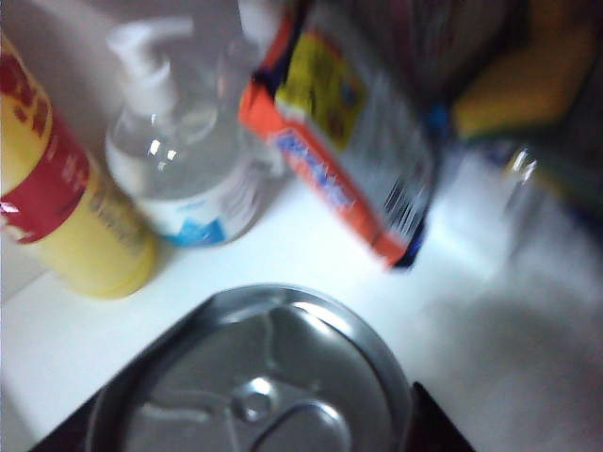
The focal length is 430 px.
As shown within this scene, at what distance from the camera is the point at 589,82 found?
0.865 feet

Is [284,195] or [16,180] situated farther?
[284,195]

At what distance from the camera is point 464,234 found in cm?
28.4

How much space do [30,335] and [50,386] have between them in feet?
0.132

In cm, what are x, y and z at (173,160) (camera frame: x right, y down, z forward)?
(-7.5, -3.6, 24.3)

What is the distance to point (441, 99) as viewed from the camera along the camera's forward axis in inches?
12.12

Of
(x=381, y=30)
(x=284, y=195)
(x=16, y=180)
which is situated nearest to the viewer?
(x=16, y=180)

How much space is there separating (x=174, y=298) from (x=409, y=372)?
0.509 feet

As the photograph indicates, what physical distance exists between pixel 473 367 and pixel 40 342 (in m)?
0.266

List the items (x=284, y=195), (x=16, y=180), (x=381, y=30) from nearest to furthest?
(x=16, y=180) < (x=381, y=30) < (x=284, y=195)

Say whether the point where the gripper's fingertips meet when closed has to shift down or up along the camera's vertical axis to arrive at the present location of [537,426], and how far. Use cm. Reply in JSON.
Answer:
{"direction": "down", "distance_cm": 5.9}

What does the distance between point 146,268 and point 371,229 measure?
5.82 inches

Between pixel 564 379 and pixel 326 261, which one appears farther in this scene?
pixel 326 261

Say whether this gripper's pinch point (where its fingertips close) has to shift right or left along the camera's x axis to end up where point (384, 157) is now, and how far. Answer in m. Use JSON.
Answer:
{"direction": "right", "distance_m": 0.053}

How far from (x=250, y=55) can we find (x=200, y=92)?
37 millimetres

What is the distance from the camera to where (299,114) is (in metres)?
0.202

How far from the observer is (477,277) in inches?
10.58

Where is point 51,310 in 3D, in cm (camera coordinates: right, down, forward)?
(-17.1, 5.7, 28.8)

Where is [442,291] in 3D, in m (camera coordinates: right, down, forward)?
(0.085, 0.042, 0.269)

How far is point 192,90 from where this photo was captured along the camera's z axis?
0.234m

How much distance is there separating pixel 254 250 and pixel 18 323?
163 millimetres

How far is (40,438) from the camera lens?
0.804ft

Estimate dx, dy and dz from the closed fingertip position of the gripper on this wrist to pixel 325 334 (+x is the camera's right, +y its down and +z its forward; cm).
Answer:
(1.2, -1.7, -1.8)

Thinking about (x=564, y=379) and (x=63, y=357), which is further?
(x=63, y=357)

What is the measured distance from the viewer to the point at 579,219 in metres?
0.260

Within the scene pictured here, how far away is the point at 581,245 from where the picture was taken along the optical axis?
0.253 metres

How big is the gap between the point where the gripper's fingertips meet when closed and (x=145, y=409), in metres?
0.032
